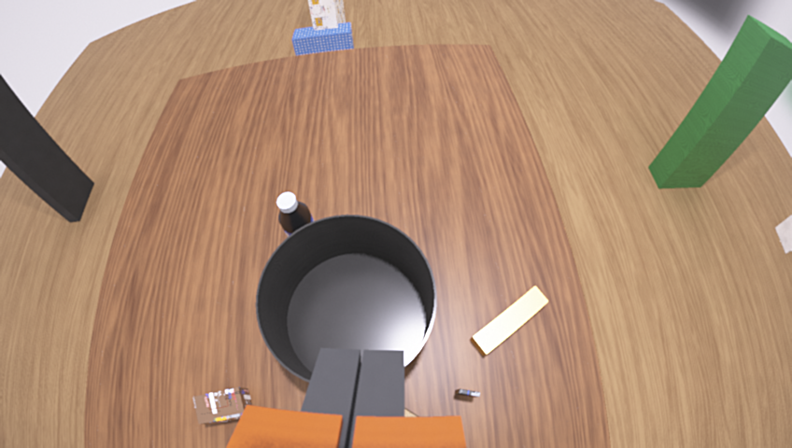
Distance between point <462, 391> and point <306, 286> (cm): 32.2
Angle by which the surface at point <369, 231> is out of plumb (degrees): 2
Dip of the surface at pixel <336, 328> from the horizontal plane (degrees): 0
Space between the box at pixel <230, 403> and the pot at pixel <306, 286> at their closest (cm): 10.4
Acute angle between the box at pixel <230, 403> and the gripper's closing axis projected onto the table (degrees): 20
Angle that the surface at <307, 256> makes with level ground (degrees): 88
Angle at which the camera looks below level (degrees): 61
